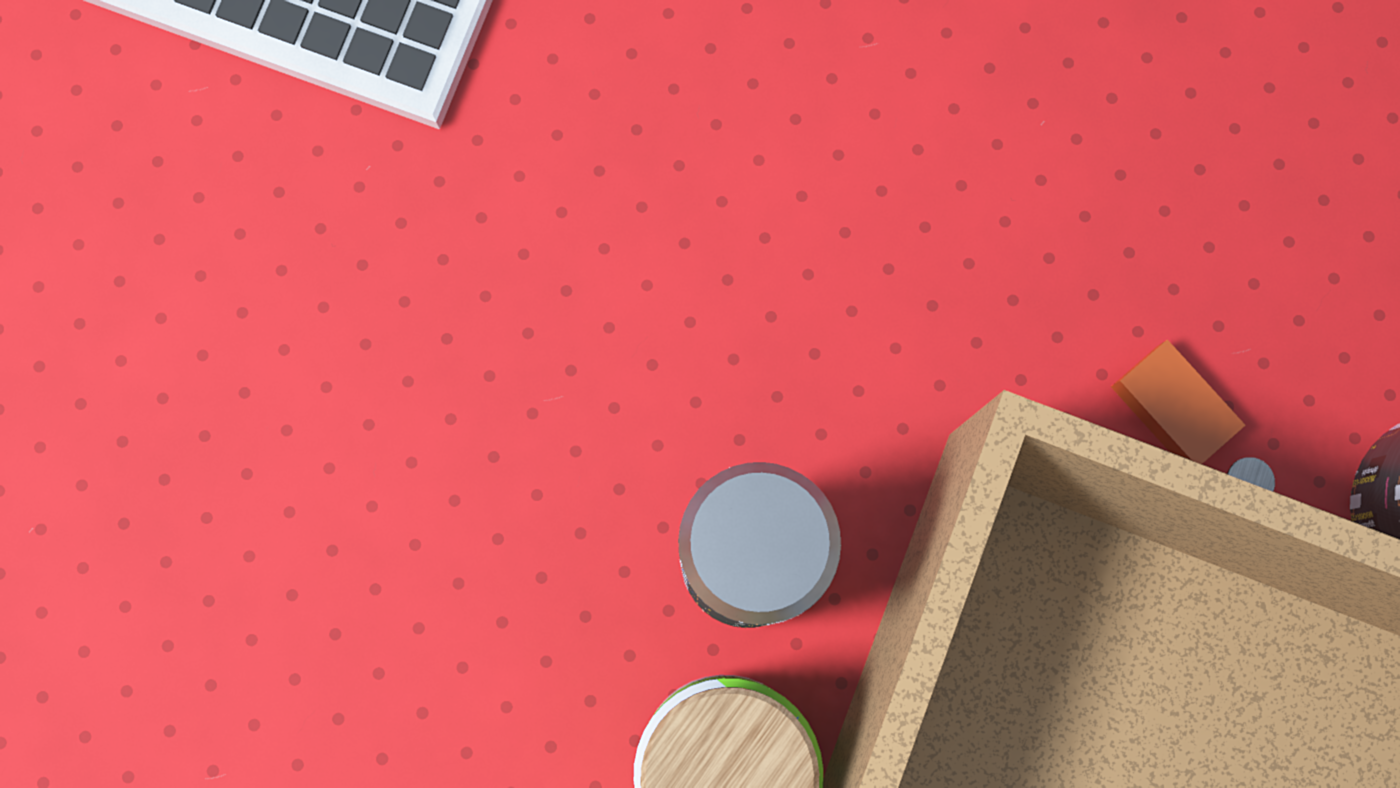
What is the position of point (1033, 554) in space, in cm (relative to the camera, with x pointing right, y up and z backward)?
(13.4, -6.5, -66.1)

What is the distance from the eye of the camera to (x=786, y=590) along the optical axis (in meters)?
0.529

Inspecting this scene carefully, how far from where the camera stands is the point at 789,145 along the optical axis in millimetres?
690

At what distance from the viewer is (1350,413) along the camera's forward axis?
67.3cm

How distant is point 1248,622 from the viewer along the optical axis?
25.88 inches

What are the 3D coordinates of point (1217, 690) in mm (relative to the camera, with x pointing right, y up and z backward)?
(206, -118, -653)

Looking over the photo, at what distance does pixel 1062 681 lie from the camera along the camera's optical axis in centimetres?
65.4

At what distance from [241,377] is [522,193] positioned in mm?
138

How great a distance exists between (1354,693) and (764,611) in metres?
0.275

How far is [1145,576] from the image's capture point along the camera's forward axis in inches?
25.99

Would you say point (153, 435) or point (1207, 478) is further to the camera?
point (153, 435)

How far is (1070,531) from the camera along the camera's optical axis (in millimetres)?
663

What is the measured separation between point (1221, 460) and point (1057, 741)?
13.3 centimetres

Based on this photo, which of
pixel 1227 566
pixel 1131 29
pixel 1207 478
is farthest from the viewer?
pixel 1131 29

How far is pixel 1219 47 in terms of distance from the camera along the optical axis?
0.697 m

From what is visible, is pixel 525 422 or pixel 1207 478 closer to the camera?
pixel 1207 478

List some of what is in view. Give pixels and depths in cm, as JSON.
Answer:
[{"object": "block", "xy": [1177, 404], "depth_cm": 65.8}]

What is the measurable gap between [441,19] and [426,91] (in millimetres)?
31
